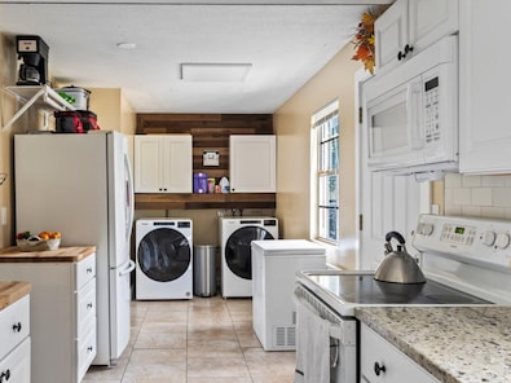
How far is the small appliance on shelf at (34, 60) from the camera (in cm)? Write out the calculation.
Edge pixels: (31, 35), (31, 85)
Real span ≈ 34.2 cm
Apparent span = 85 - 35 = 50 px
Focal length ≈ 490 px
Distance from the camera = focal length × real span / apparent span = 490 × 34.2 / 50 = 335.2 cm
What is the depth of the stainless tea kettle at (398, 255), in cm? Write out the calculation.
Edge pixels: (399, 232), (399, 284)
Real span ≈ 22.3 cm
Apparent span = 284 - 232 = 52 px
Distance from the camera = focal length × real span / apparent span = 490 × 22.3 / 52 = 210.1 cm
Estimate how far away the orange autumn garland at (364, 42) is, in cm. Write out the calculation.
Edge pixels: (371, 10), (368, 73)
Real span ≈ 33.5 cm
Apparent span = √((371 - 368)² + (73 - 10)²) = 63 px
Distance from the camera = focal length × real span / apparent span = 490 × 33.5 / 63 = 260.6 cm
